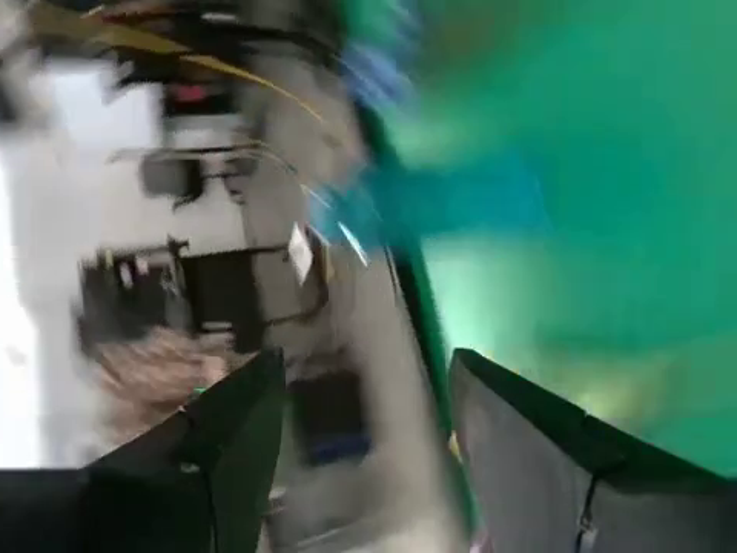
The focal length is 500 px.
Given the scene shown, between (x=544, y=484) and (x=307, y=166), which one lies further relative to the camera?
(x=307, y=166)

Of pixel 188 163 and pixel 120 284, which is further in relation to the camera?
pixel 188 163

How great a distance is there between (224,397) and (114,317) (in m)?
3.09

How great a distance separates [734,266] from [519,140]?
0.472ft

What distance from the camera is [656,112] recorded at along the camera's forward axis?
0.24m

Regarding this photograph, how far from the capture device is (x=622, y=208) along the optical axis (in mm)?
263

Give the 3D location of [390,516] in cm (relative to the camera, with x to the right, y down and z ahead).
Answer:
(11.7, 133.1, 274.8)

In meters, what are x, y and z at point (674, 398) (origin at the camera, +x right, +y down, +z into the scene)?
(0.146, 0.059, 0.249)

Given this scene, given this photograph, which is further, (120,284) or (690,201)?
(120,284)

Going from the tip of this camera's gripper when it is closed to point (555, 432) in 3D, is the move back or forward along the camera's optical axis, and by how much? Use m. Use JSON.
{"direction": "back", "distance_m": 0.041}

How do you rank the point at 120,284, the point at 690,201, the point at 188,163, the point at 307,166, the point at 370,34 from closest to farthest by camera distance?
the point at 690,201 → the point at 370,34 → the point at 120,284 → the point at 307,166 → the point at 188,163

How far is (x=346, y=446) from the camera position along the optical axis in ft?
9.07

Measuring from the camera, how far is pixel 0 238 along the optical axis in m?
3.24

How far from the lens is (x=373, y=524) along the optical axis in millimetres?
2978

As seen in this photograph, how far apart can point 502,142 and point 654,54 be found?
0.356 feet

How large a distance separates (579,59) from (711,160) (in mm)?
92

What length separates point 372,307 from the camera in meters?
2.66

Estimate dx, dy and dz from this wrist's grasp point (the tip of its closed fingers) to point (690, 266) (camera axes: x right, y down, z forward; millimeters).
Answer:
(143, -25, 125)

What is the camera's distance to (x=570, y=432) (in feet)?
0.23

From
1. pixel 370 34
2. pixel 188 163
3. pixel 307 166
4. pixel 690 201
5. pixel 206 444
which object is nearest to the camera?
pixel 206 444

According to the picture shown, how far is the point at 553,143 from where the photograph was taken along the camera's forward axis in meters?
0.30

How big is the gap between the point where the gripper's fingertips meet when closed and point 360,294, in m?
2.69

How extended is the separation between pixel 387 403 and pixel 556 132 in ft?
8.04

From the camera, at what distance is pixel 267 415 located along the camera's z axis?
7.7cm

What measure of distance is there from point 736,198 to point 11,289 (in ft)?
12.92

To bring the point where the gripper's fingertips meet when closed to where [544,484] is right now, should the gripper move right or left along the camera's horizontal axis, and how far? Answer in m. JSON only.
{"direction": "right", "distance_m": 0.023}

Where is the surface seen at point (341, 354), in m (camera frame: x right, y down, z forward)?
(-0.180, 0.495, 3.173)
